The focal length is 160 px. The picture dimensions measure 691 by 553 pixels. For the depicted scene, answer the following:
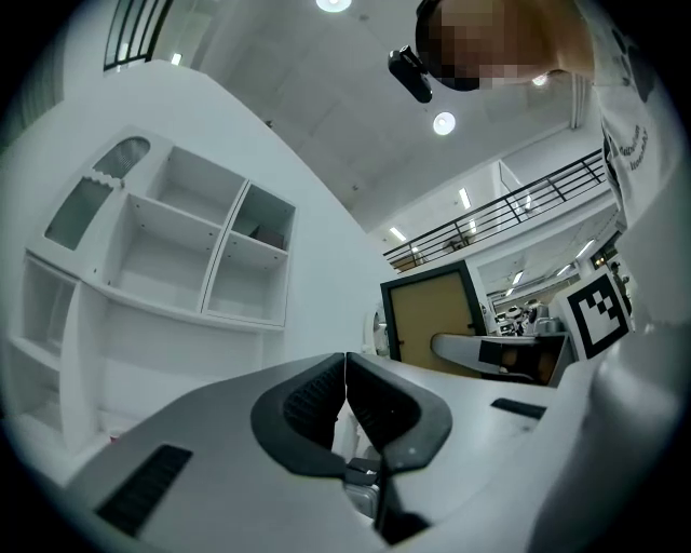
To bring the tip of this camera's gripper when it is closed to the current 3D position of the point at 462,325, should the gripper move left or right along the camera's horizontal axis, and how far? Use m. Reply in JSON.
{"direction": "right", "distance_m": 0.120}

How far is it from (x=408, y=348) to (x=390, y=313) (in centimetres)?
5.2

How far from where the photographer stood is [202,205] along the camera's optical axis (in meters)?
0.732

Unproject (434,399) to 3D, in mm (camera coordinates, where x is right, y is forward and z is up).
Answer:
(35, 52, -50)

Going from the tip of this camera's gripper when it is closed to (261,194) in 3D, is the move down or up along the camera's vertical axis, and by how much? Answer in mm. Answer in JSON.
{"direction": "up", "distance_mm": 511}

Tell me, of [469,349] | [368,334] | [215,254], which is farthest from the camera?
[368,334]

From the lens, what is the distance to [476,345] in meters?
0.128

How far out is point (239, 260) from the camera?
786mm

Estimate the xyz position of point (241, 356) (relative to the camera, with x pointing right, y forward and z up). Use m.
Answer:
(-0.526, 0.678, -0.409)

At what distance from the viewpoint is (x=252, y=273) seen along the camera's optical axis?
2.811ft

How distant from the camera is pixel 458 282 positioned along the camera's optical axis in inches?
6.81

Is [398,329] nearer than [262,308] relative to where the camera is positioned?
Yes

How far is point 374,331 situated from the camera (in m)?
1.496

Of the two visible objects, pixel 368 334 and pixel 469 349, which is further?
pixel 368 334

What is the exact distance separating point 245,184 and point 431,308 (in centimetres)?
97.8

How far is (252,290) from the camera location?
831mm

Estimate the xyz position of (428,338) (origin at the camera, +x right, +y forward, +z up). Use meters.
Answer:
(0.097, 0.178, -0.077)

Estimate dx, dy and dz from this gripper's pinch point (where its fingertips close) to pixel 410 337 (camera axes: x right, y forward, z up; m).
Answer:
(0.073, 0.082, -0.026)

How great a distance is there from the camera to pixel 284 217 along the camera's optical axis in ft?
3.248

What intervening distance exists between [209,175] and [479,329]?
1.176 meters

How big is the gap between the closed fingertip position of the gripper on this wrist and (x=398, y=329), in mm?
115

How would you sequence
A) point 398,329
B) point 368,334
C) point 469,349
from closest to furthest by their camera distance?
1. point 469,349
2. point 398,329
3. point 368,334

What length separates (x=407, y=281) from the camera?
0.215 m

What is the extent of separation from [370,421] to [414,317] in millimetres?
142

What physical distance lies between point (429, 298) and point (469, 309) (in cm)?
4.9
